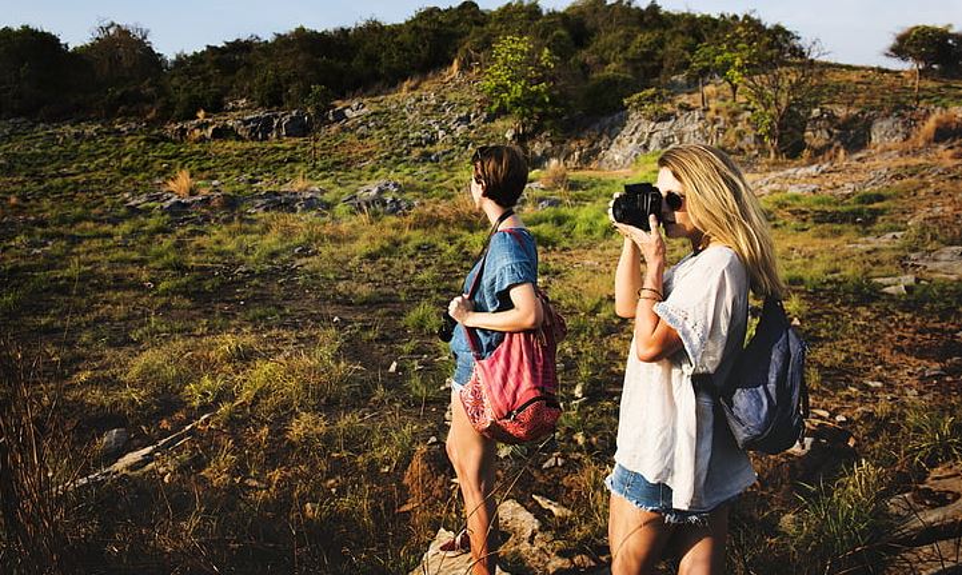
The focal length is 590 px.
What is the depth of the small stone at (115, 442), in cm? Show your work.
Edge pixels: (101, 440), (130, 440)
Real size ≈ 17.0 cm
Apparent size = 130 − 101 = 29 px
Distance = focal length × real size ÷ apparent size = 590 × 17.0 ÷ 29 = 345.9 cm
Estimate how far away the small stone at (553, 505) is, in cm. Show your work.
Edge pixels: (531, 495), (569, 516)
Real size ≈ 21.4 cm
Apparent size = √((569 − 531)² + (516 − 495)²) = 43 px
Distance = focal length × real size ÷ apparent size = 590 × 21.4 ÷ 43 = 293.6 cm
